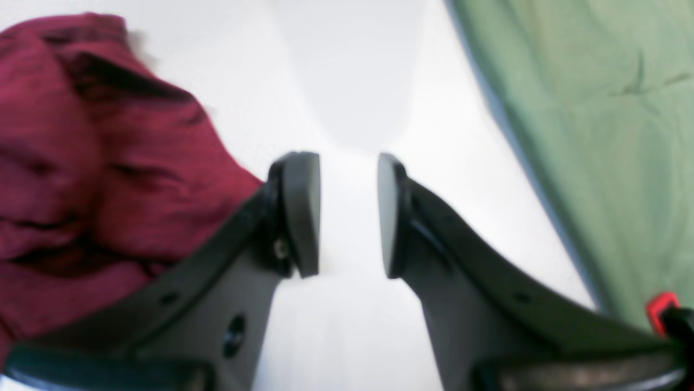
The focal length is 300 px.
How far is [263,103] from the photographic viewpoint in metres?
0.21

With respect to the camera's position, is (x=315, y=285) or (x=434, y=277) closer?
(x=434, y=277)

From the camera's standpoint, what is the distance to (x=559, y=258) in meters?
0.20

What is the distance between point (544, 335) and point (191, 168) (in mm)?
197

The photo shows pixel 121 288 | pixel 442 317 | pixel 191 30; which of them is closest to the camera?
pixel 442 317

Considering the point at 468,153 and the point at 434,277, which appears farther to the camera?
the point at 468,153

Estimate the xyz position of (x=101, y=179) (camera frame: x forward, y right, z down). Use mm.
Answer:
(180, -150, -10)

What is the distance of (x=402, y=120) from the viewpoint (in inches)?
8.69

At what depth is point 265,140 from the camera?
0.666 ft

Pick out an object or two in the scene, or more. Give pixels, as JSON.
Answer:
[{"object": "t-shirt", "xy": [82, 162]}]

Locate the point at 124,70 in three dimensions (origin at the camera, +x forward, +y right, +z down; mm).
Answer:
(191, -144, -81)

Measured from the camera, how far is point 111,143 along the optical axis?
188mm

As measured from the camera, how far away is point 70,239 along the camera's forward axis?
0.548ft

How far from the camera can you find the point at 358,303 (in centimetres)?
17.7

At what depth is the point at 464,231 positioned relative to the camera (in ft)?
0.24

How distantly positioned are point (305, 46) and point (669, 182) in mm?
307

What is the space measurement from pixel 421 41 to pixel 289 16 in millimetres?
111
